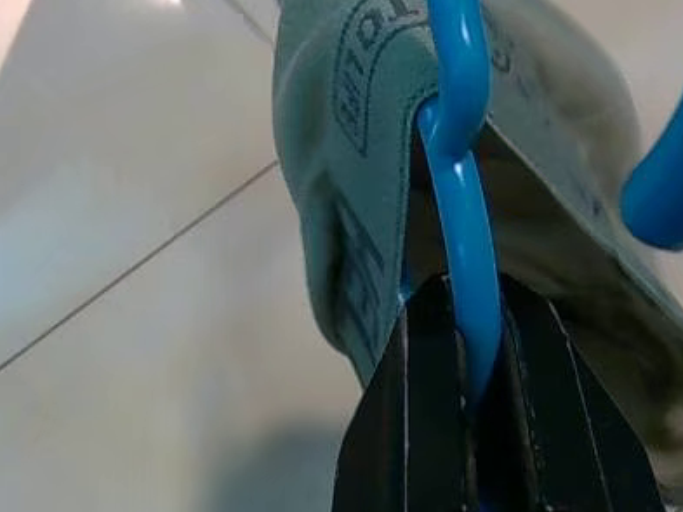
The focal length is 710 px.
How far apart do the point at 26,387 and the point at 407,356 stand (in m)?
0.820

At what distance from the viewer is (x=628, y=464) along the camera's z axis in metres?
0.069

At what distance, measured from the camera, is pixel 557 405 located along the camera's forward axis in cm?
7.3

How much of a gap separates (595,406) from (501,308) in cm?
1.8

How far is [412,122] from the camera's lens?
0.106m

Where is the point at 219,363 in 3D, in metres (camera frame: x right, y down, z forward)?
(-0.128, 0.112, 0.772)

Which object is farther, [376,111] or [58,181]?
[58,181]

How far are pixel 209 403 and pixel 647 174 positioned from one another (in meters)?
0.732

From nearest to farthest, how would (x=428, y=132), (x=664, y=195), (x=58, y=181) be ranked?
(x=664, y=195), (x=428, y=132), (x=58, y=181)

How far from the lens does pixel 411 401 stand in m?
0.075

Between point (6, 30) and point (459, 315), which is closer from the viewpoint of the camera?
point (459, 315)

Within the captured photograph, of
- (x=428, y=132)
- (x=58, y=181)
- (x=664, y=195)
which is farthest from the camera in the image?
(x=58, y=181)

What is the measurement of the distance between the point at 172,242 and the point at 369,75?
2.394 feet

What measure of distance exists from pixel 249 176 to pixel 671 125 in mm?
778

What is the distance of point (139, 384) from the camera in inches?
30.88

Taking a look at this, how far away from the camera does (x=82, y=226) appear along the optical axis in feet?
2.812

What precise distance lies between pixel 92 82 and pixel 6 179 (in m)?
0.161

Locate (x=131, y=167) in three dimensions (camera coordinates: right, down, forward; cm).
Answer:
(-25.3, -11.0, 86.8)

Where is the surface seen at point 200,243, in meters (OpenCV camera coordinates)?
(-0.159, -0.016, 0.818)

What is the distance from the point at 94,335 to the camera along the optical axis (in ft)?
2.666

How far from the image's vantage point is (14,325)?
83.6 cm

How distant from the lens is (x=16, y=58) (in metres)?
0.972

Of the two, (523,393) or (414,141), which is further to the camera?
(414,141)
